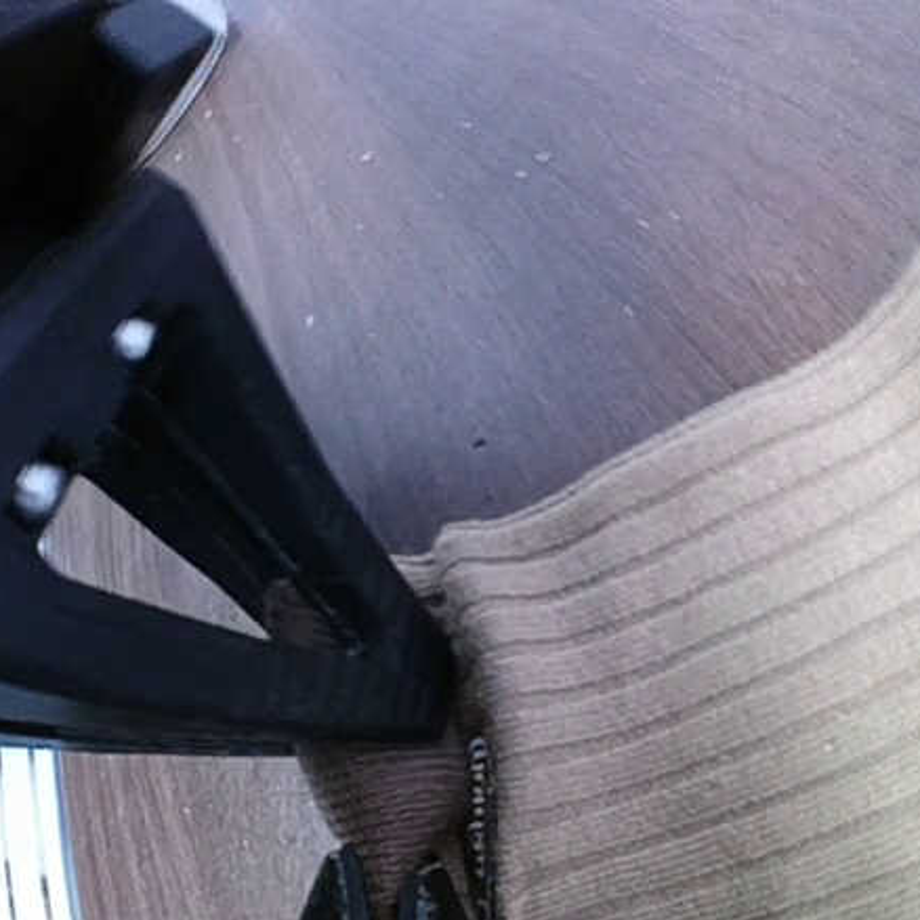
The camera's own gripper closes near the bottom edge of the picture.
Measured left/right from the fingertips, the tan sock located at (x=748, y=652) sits 1.7 inches right.
